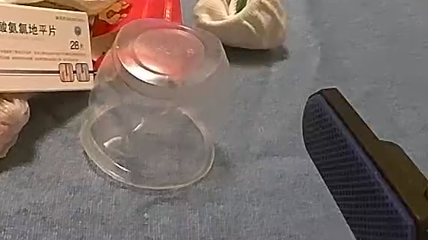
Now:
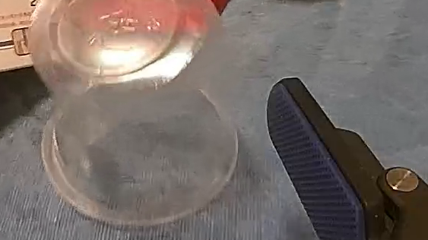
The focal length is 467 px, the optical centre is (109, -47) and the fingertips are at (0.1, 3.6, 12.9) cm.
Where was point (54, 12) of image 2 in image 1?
[129, 41]
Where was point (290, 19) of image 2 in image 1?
[240, 76]
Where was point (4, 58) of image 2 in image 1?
[54, 82]
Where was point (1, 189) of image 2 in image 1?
[53, 174]
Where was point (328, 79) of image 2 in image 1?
[268, 113]
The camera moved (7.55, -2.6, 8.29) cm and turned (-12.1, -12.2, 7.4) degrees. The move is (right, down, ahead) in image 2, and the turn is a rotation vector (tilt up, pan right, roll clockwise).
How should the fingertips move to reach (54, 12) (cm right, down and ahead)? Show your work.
Same point in image 1: (129, 41)
Lens distortion: small
Corrected for the turn = (129, 41) rotated by (12.1, 12.2, -7.4) degrees = (235, -67)
Disparity in x = 235 - 54 = 181 px
Pixels from centre = 235 - 109 = 126 px
Depth = (focal length × move right - pixels from centre × move ahead) / disparity = (467 × 7.55 - 126 × 8.29) / 181 = (3525.85 - 1044.54) / 181 = 2481.31 / 181 = 13.7 cm
Right of the camera = (x - centre x) × depth / focal length = (54 - 109) × 13.7 / 467 = -1.6 cm
Down from the camera = (y - centre y) × depth / focal length = (12 - (-47)) × 13.7 / 467 = 1.7 cm
Offset = (right, down, depth) - fingertips = (-1.6, 1.7, 13.7) - (0.1, 3.6, 12.9) = (-1.7, -1.9, 0.8) cm
If I closed now, would that point be between the fingertips? maybe
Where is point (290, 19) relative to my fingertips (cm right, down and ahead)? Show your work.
Same point in image 1: (240, 76)
Lens distortion: large, but it has little effect on this depth
Corrected for the turn = (240, 76) rotated by (12.1, 12.2, -7.4) degrees = (360, -45)
Disparity in x = 360 - 290 = 70 px
Pixels from centre = 360 - 109 = 251 px
Depth = (focal length × move right - pixels from centre × move ahead) / disparity = (467 × 7.55 - 251 × 8.29) / 70 = (3525.85 - 2080.79) / 70 = 1445.06 / 70 = 20.6 cm
Right of the camera ≈ 8.5 cm
Down from the camera ≈ 3.1 cm
Offset = (right, down, depth) - fingertips = (8.5, 3.1, 20.6) - (0.1, 3.6, 12.9) = (8.4, -0.5, 7.7) cm
If I closed now, would that point be between the fingertips? no
